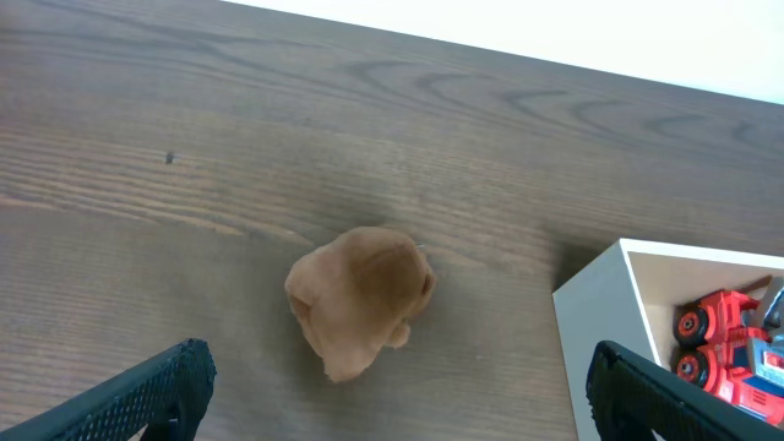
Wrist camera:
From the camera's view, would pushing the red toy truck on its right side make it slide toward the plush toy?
yes
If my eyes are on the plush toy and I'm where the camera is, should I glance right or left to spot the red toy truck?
right
